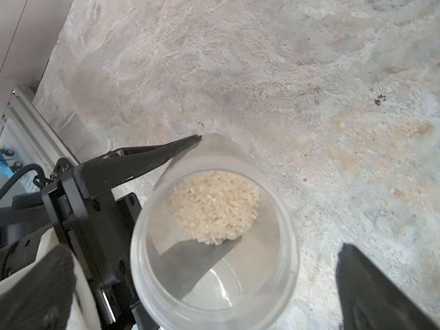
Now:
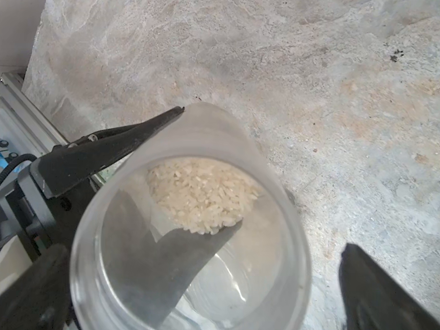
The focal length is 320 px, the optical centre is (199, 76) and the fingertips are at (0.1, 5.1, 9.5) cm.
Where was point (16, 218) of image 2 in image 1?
[55, 213]
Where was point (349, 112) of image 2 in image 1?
[336, 147]
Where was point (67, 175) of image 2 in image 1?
[103, 181]
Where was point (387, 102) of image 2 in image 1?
[370, 140]
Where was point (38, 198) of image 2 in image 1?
[77, 197]
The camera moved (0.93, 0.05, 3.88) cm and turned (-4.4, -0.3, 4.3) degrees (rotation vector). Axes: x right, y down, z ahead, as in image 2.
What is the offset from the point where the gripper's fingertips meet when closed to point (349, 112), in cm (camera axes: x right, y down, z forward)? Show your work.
Same point in image 1: (336, 147)
Lens distortion: small
Without the rotation = (336, 147) rotated by (4.4, 0.3, -4.3) degrees = (340, 111)
Parallax in x = 340 - 349 = -9 px, too small to triangulate
Depth by eye ≈ 31.2 cm
Right of the camera ≈ 14.6 cm
Down from the camera ≈ 3.3 cm
Offset = (right, down, depth) - fingertips = (14.6, 3.3, 31.2) - (0.1, 5.1, 9.5) = (14.5, -1.8, 21.7) cm
Would closing now pinch that exact spot? no
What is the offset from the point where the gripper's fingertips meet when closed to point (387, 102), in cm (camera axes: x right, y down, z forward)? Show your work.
Same point in image 1: (370, 140)
Lens distortion: small, but non-square pixels can throw off triangulation
Depth by eye ≈ 29.5 cm
Right of the camera = (x - centre x) × depth / focal length = (387 - 199) × 29.5 / 320 = 17.3 cm
Down from the camera = (y - centre y) × depth / focal length = (102 - 76) × 29.5 / 320 = 2.4 cm
Offset = (right, down, depth) - fingertips = (17.3, 2.4, 29.5) - (0.1, 5.1, 9.5) = (17.2, -2.7, 20.0) cm
Would closing now pinch that exact spot? no
